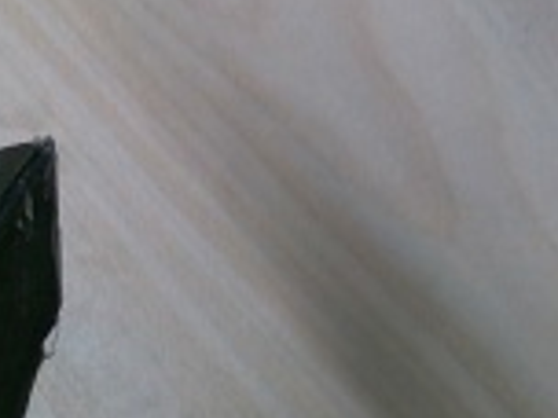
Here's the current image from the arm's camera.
the camera and pixel [196, 280] less than 20 centimeters apart? True or false?
Answer: true
I want to know how far pixel [269, 284] is from the camera.
Answer: 15.7 centimeters
depth of pixel [200, 174]
Answer: 15.7 centimeters
what is distance of pixel [75, 390] to the camera
Answer: 15.8 centimeters
Estimate the true distance between pixel [75, 390] and pixel [365, 298].
Answer: 5.9 centimeters
how far is it pixel [170, 199] to pixel [196, 280]
Answer: 1.7 centimeters
need distance pixel [412, 372] to pixel [200, 174]
Answer: 5.5 centimeters
